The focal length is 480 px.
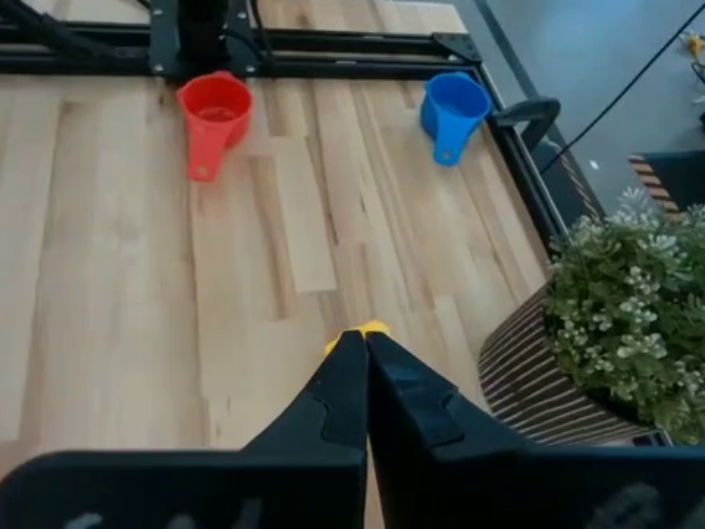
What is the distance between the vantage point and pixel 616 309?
0.296 m

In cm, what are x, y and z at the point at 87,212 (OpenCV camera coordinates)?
(-26.2, -5.2, 45.4)

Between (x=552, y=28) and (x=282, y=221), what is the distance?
2625mm

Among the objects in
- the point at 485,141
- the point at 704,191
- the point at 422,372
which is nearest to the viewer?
the point at 422,372

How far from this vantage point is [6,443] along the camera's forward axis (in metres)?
0.342

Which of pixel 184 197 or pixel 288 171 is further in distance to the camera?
pixel 288 171

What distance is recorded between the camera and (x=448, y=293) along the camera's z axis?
0.500m

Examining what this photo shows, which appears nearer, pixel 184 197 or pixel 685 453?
pixel 685 453

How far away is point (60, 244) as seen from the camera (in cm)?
43.1

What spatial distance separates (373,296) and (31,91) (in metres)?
0.448

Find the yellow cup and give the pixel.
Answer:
[367, 329]

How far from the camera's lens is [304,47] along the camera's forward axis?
640 millimetres

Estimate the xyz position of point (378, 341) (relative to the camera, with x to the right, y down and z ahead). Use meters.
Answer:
(0.005, 0.016, 0.100)

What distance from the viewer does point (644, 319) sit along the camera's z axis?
0.282 m

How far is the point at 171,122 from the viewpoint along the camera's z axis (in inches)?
21.08

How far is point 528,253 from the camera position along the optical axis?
0.551 m

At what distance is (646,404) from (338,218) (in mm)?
321

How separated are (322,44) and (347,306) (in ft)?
1.260
